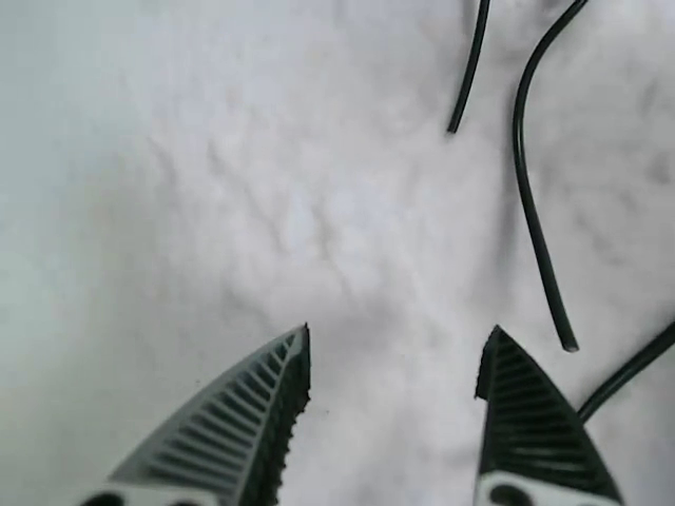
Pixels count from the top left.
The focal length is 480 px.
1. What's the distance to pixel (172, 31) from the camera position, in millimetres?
168 mm.
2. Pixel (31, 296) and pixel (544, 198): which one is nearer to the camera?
Pixel (544, 198).
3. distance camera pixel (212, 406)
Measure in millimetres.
96 mm.
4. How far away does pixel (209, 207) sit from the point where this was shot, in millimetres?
163 mm.
